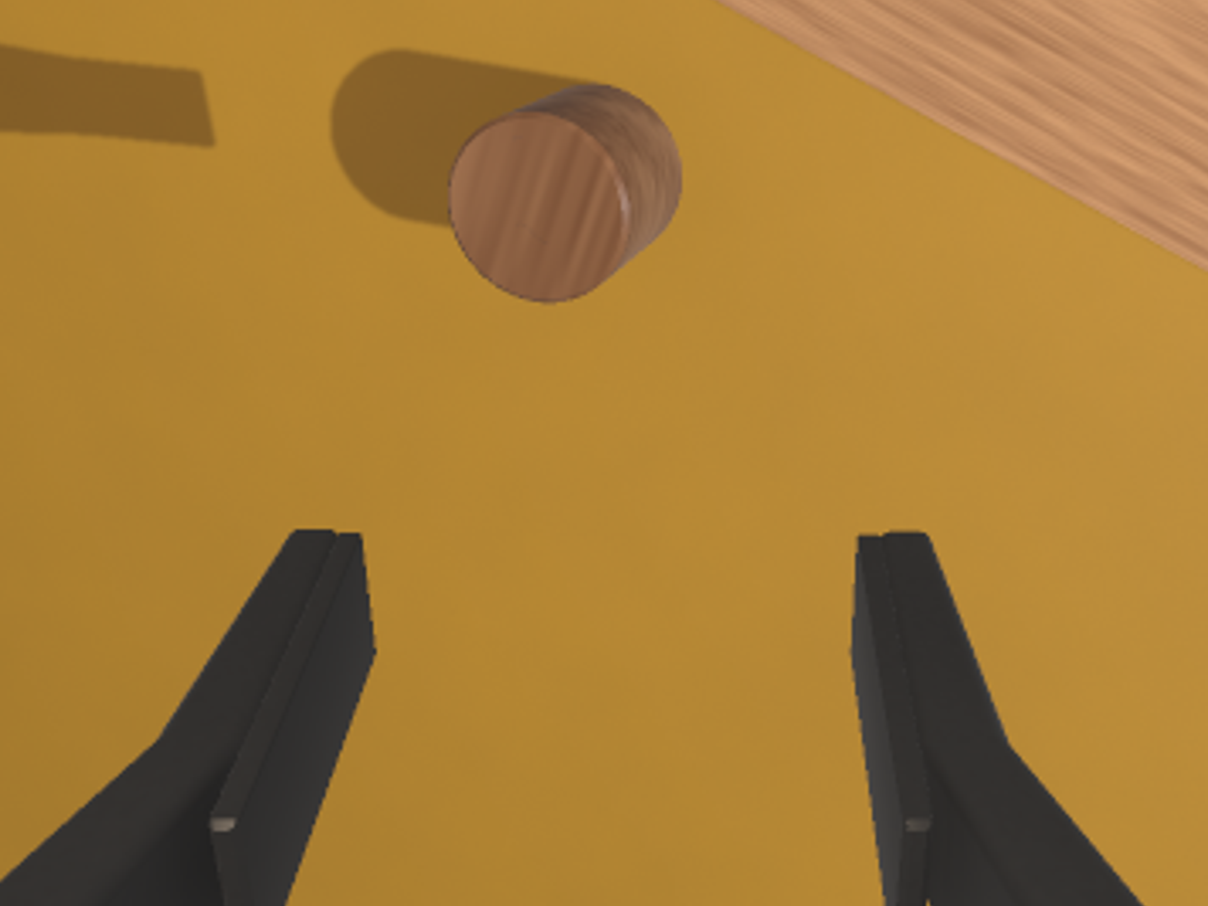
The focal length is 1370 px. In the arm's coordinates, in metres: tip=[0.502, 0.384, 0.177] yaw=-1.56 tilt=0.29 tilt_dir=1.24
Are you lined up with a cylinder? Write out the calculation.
Cylinder: pixel (564, 191)
Going straight down, the gripper lands at: (857, 240)
Offset right in the image ≈ -0.038 m
Offset up in the image ≈ 0.011 m
Image right, in the arm's axes = (cos(yaw), sin(yaw)) = (cos(-1.56), sin(-1.56)) = (0.011, -1.000)
Image up, in the arm's axes = (-sin(yaw), cos(yaw)) = (1.000, 0.011)
Move = offset right × image right + offset up × image up = -0.038 × (0.011, -1.000) + 0.011 × (1.000, 0.011) = (0.011, 0.038) m
Target = tip + move = (0.502, 0.384) + (0.011, 0.038) = (0.513, 0.422) m
Length of the move = √(0.011² + 0.038²) = 0.040 m
Lined up (within 0.02 m)? 0.040 ≥ 0.02, so no
